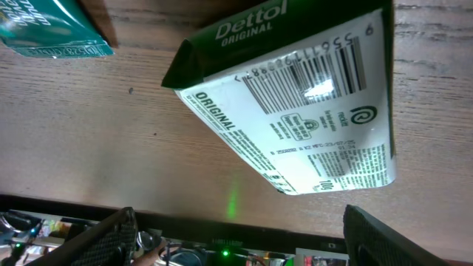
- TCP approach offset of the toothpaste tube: 0.9 cm.
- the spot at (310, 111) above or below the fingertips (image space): Above.
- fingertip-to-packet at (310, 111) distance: 5.5 cm.
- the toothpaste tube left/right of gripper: Left.
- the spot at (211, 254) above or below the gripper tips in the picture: Below.
